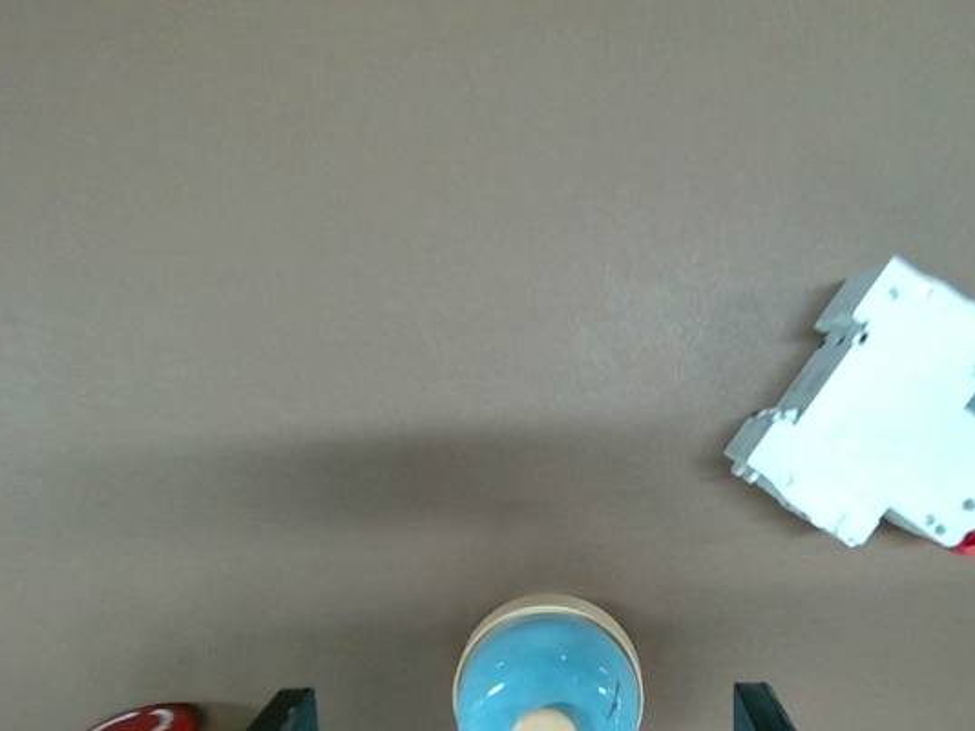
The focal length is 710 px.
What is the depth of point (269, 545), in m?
0.242
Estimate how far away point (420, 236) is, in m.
0.235
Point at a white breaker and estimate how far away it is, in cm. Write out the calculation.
Location: (890, 428)
Opposite edges: (827, 531), (972, 301)
Apparent span = sqrt((972 - 827)^2 + (531 - 301)^2) = 272 px
True span: about 7.8 cm
Depth = focal length * true span / apparent span = 710 * 7.8 / 272 = 20.4 cm
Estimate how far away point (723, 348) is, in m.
0.237
